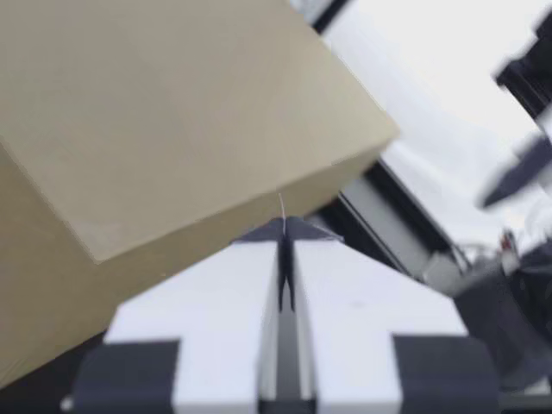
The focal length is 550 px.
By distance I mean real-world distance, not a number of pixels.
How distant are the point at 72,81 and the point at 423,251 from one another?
1.719 ft

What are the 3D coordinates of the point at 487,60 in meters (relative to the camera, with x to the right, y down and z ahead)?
(0.270, -0.199, 0.762)

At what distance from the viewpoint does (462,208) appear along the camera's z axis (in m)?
0.875

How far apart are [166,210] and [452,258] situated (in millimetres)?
533

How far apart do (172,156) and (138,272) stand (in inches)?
2.33

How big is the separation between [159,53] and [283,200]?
124mm

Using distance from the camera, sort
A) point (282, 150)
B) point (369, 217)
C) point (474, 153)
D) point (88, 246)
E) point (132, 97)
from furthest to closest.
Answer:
point (474, 153)
point (369, 217)
point (282, 150)
point (132, 97)
point (88, 246)

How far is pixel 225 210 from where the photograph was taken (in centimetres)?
27.9

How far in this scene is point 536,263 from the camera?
0.555 m

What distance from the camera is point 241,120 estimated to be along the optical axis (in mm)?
345

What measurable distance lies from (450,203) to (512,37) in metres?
0.264

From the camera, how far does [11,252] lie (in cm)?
22.4

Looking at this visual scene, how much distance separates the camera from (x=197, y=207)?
26.4 centimetres

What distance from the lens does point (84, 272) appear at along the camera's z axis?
0.732ft

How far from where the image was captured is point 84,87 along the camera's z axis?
0.265 meters

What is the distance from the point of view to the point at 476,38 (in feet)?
2.445

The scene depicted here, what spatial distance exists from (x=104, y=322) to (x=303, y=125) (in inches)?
7.44

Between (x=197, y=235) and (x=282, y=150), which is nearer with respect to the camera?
(x=197, y=235)

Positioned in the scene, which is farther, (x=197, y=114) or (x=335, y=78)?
(x=335, y=78)

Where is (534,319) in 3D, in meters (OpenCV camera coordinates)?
(0.235, 0.113, 0.535)

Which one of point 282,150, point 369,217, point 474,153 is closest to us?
point 282,150

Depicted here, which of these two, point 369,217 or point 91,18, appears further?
point 369,217

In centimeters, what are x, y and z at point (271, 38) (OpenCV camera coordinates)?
(-1.8, -14.0, 46.5)
